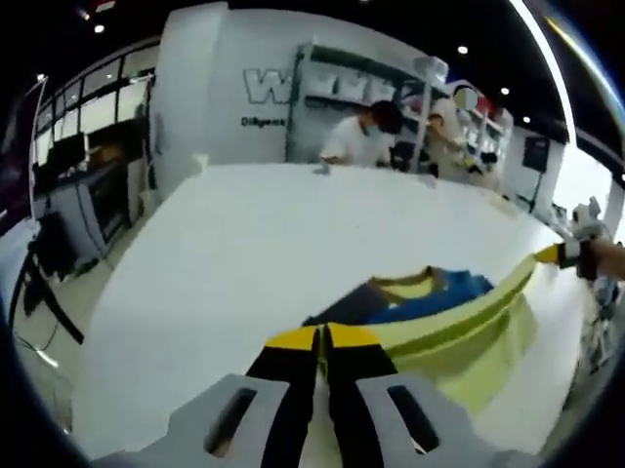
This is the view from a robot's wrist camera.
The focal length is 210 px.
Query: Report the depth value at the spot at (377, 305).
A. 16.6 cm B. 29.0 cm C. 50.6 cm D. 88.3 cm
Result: B
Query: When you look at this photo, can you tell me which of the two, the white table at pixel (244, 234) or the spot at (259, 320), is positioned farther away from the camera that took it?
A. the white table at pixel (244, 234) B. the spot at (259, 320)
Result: A
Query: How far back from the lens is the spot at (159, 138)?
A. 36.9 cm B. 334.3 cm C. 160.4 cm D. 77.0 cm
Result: C
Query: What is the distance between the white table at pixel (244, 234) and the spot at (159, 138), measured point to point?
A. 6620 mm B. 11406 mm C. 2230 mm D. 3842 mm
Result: C
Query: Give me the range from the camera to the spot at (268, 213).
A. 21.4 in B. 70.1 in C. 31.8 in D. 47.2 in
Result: A
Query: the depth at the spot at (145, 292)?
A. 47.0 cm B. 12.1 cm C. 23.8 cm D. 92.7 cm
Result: C
